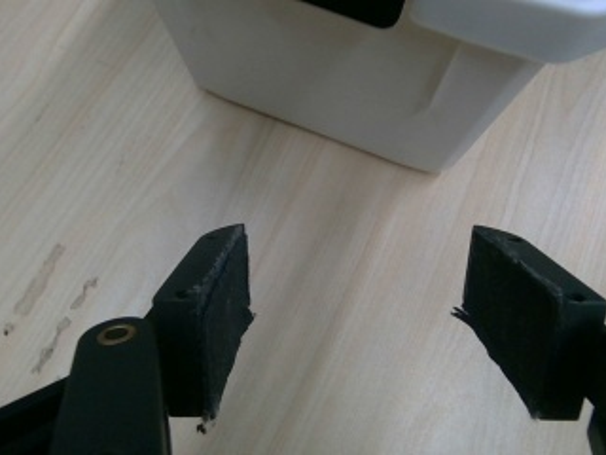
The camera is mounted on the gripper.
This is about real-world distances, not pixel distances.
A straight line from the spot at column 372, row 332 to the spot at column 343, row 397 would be 1.3 inches long.
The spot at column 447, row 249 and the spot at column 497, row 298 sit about 5.2 inches from each other.
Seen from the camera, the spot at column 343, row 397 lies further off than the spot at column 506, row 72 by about 2.8 inches.
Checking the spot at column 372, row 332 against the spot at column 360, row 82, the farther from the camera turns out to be the spot at column 372, row 332.
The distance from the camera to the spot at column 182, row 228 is 8.8 inches.
